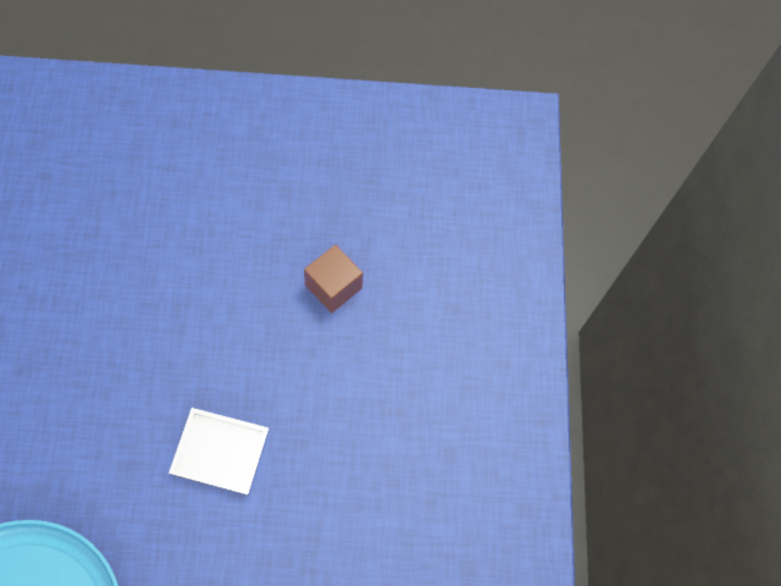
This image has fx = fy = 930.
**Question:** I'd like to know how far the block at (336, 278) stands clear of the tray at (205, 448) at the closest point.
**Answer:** approx. 0.12 m

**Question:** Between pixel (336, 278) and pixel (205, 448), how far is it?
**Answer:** approx. 0.19 m

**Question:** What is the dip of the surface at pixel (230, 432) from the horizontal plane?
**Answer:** approx. 1 degree

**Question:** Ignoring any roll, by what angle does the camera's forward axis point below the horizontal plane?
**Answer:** approx. 67 degrees

